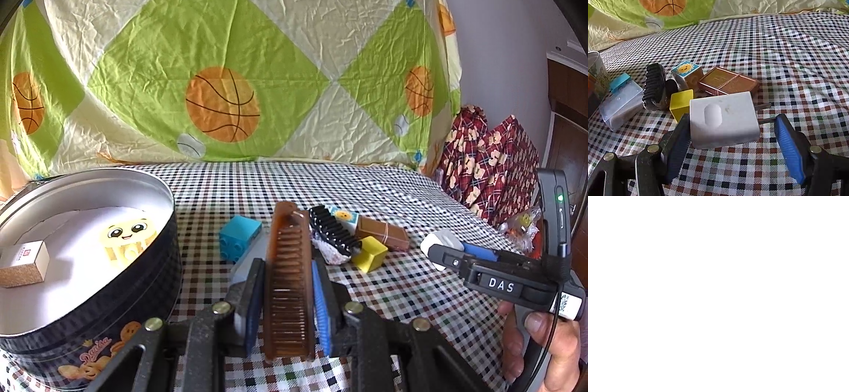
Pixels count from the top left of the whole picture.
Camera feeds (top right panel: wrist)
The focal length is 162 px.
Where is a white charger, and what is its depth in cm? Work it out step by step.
Location: (723, 117)
Endpoints: (690, 125), (756, 116)
Size in the image = √((756 - 690)² + (125 - 116)²) = 67 px
True size ≈ 4.6 cm
Distance = focal length · true size / size in the image = 162 · 4.6 / 67 = 11.1 cm
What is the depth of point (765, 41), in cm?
32.4
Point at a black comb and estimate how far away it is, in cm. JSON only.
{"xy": [653, 85], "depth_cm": 18.4}
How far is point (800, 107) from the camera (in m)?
0.175
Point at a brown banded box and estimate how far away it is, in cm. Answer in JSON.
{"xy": [728, 82], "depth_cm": 20.5}
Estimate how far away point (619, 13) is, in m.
0.422
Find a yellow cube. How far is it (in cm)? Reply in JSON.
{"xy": [681, 104], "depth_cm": 17.4}
